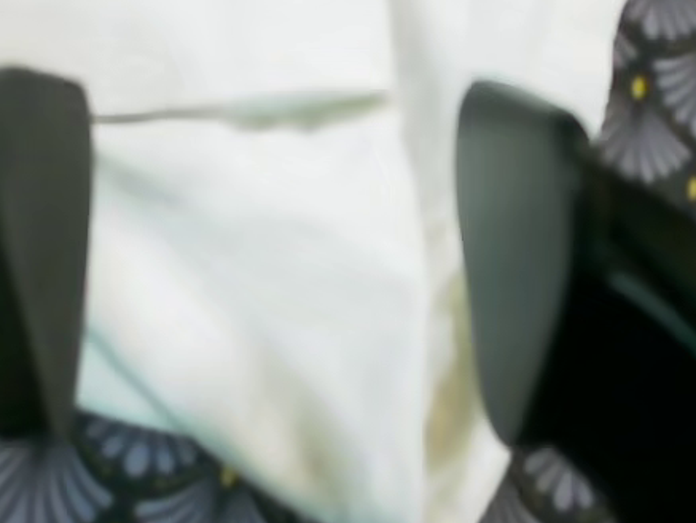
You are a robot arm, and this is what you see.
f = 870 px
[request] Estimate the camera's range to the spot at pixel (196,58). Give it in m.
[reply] 0.175 meters
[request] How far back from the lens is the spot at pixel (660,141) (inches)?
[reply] 8.9 inches
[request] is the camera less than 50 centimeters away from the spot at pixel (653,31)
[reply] yes
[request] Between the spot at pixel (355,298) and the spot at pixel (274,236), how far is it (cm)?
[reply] 2.1 centimeters
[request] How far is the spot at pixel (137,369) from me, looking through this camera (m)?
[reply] 0.169 meters
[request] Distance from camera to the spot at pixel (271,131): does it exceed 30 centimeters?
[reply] no
